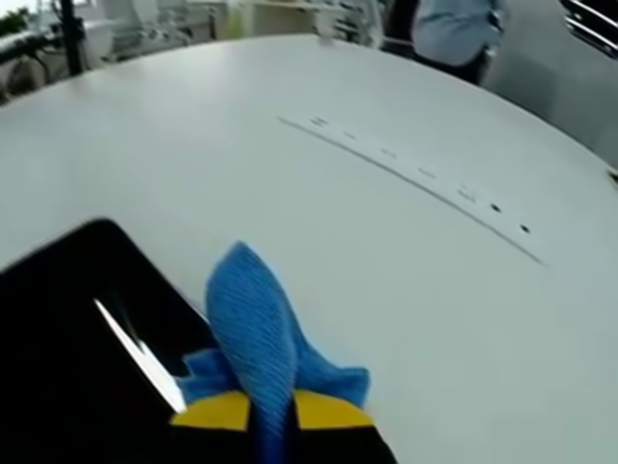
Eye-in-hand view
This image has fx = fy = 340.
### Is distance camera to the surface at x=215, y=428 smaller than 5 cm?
No.

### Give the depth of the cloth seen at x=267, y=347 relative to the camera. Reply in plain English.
The depth of the cloth seen at x=267, y=347 is 10 cm.

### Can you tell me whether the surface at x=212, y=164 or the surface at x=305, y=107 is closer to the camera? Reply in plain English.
Between the surface at x=212, y=164 and the surface at x=305, y=107, the one closer to the camera is the surface at x=212, y=164.

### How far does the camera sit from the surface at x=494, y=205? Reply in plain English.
In camera coordinates, the surface at x=494, y=205 has a depth of 28 cm.

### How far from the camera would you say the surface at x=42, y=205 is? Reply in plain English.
Looking through the camera, the surface at x=42, y=205 is about 20 cm away.

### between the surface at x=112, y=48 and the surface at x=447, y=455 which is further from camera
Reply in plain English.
Checking the surface at x=112, y=48 against the surface at x=447, y=455, the farther from the camera turns out to be the surface at x=112, y=48.

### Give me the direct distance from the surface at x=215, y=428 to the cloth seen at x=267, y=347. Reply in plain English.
The direct distance between the surface at x=215, y=428 and the cloth seen at x=267, y=347 works out to 3 cm.

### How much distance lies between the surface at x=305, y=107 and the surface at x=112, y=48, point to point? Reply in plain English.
The distance from the surface at x=305, y=107 to the surface at x=112, y=48 is 267 cm.

